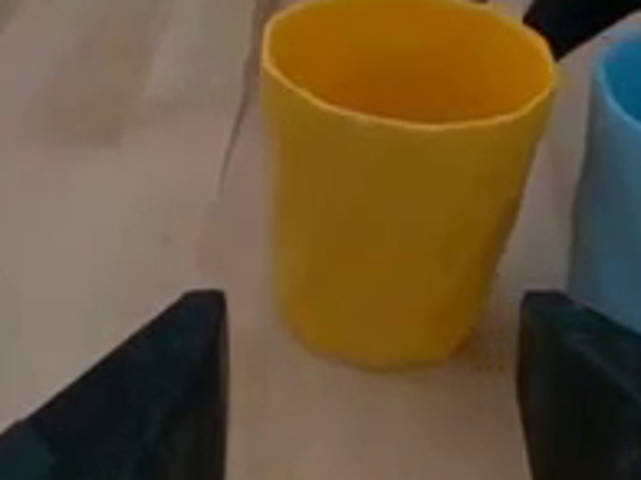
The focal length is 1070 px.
**depth from camera for pixel <152, 336>**
about 95 mm

**Measure how far pixel <504, 399> and pixel <152, 336> are from each other.**
about 261 mm

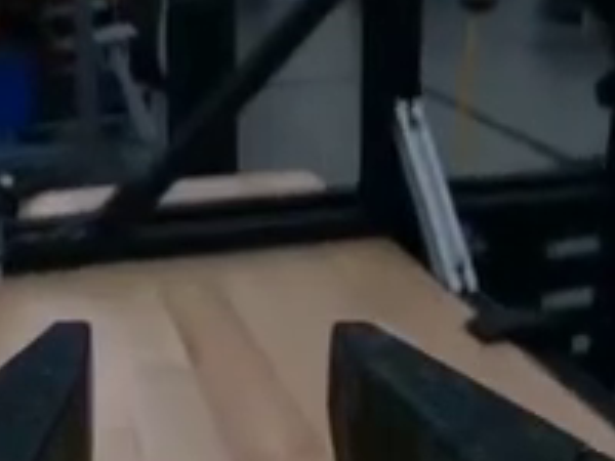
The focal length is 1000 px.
**depth from camera for pixel <324, 450>**
about 521 mm

**Measure how far pixel <352, 441> and pixel <530, 262> are from each other.**
about 776 mm

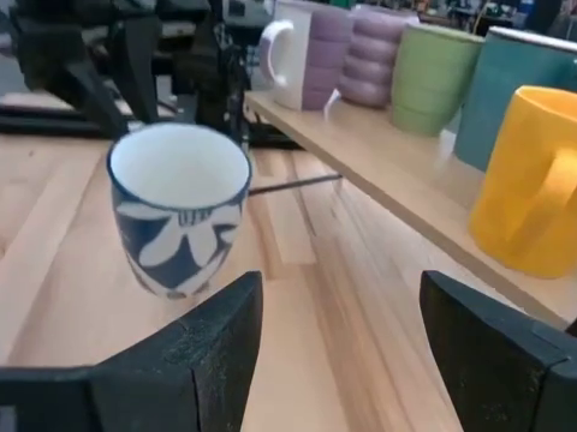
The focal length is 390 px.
**depth from camera for pixel <415, 77>**
about 394 mm

**Measure how far pixel <393, 259> and pixel <415, 77> are from each other.**
about 213 mm

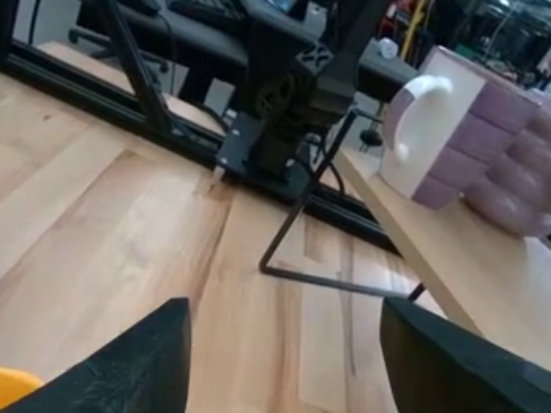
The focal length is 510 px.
**depth from camera for pixel <427, 404>**
about 85 mm

**Measure how far pixel <275, 90> and pixel <548, 174> are from each other.**
about 300 mm

